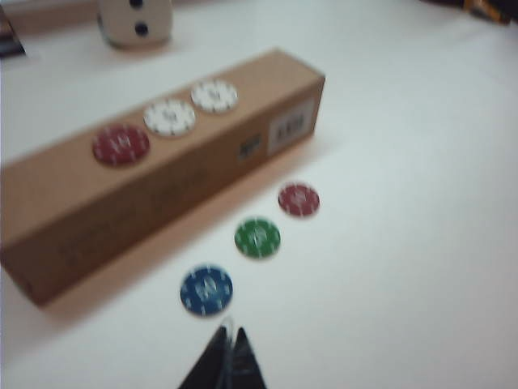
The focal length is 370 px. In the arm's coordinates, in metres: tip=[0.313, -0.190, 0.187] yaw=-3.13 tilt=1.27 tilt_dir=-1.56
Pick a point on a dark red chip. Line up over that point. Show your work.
Dark red chip: at (119, 143)
Going straight down, the gripper lands: below the picture
Error right in the picture ≈ -0.097 m
Error up in the picture ≈ 0.171 m
Picture right, in the arm's axes = (cos(yaw), sin(yaw)) = (cos(-3.13), sin(-3.13)) = (-1.000, -0.012)
Picture up, in the arm's axes = (-sin(yaw), cos(yaw)) = (0.012, -1.000)
Move = error right × picture right + error up × picture up = -0.097 × (-1.000, -0.012) + 0.171 × (0.012, -1.000) = (0.099, -0.170) m
New position = tip + move = (0.313, -0.190) + (0.099, -0.170) = (0.412, -0.360) m
Length of the move = √(0.099² + (-0.170)²) = 0.197 m
Lined up already (within 0.02 m)? 0.197 ≥ 0.02, so no
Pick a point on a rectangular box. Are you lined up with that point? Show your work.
Rectangular box: at (74, 211)
Going straight down, the gripper lands: below the picture
Error right in the picture ≈ -0.110 m
Error up in the picture ≈ 0.113 m
Picture right, in the arm's axes = (cos(yaw), sin(yaw)) = (cos(-3.13), sin(-3.13)) = (-1.000, -0.012)
Picture up, in the arm's axes = (-sin(yaw), cos(yaw)) = (0.012, -1.000)
Move = error right × picture right + error up × picture up = -0.110 × (-1.000, -0.012) + 0.113 × (0.012, -1.000) = (0.111, -0.112) m
New position = tip + move = (0.313, -0.190) + (0.111, -0.112) = (0.424, -0.302) m
Length of the move = √(0.111² + (-0.112)²) = 0.158 m
Lined up (within 0.02 m)? 0.158 ≥ 0.02, so no
